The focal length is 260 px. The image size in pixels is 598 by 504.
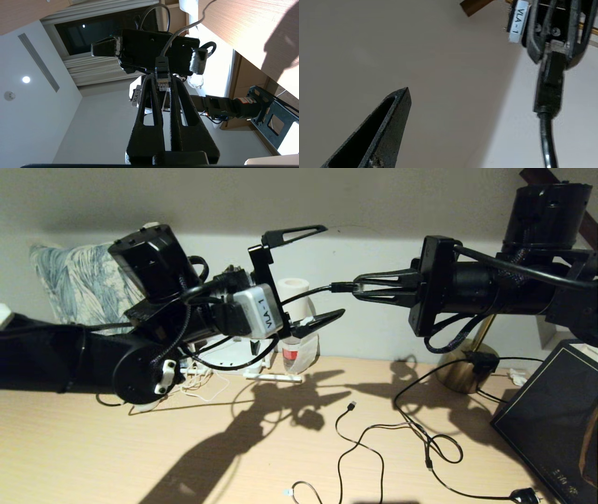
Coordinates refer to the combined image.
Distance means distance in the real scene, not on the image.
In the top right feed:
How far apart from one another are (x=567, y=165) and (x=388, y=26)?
41.7 centimetres

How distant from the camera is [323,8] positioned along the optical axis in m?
0.526

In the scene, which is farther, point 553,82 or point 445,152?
point 445,152

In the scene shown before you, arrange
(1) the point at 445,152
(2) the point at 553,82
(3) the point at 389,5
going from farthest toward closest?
1. (3) the point at 389,5
2. (1) the point at 445,152
3. (2) the point at 553,82

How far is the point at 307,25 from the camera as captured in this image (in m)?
0.504

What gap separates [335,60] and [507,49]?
0.316 metres

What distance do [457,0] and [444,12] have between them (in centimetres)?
4.8

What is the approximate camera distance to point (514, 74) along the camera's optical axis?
49.5cm

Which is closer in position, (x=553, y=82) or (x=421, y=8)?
(x=553, y=82)

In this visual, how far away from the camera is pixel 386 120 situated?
0.099m

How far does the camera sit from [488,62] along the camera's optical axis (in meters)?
0.502

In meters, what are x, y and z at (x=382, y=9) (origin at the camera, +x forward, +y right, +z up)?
(0.540, -0.125, 0.145)

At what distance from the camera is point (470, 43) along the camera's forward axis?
1.708 ft

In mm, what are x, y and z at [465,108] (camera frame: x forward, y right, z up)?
(450, 31, -43)

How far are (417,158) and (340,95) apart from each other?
16.0cm

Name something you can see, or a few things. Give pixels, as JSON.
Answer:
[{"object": "black cable", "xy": [550, 152]}]

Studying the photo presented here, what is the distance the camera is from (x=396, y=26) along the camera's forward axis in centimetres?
52.2

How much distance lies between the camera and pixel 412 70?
1.567 feet
